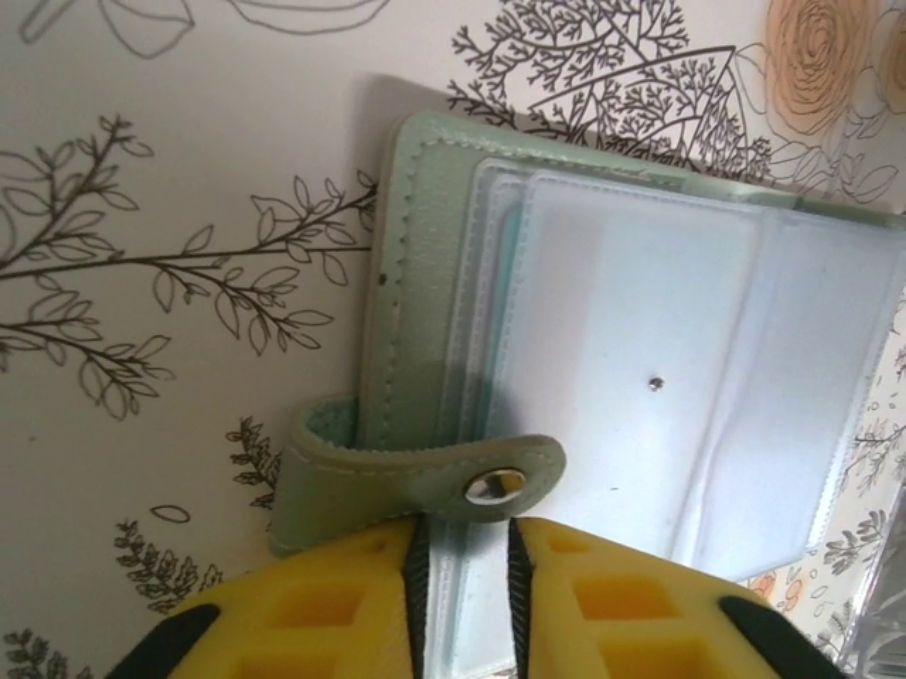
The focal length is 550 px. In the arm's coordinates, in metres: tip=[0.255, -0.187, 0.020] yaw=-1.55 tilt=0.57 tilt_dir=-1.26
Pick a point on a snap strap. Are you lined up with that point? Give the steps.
Snap strap: pixel (496, 484)
Spot straight below the gripper: (460, 534)
Error right in the image ≈ 0.001 m
Error up in the image ≈ 0.014 m
Image right, in the arm's axes = (cos(yaw), sin(yaw)) = (cos(-1.55), sin(-1.55)) = (0.021, -1.000)
Image up, in the arm's axes = (-sin(yaw), cos(yaw)) = (1.000, 0.021)
Move = error right · image right + error up · image up = 0.001 · (0.021, -1.000) + 0.014 · (1.000, 0.021) = (0.014, -0.001) m
Goal = tip + move = (0.255, -0.187) + (0.014, -0.001) = (0.269, -0.188) m
Length of the move = √(0.014² + (-0.001)²) = 0.014 m
Lined up (within 0.02 m)? 0.014 < 0.02, so yes
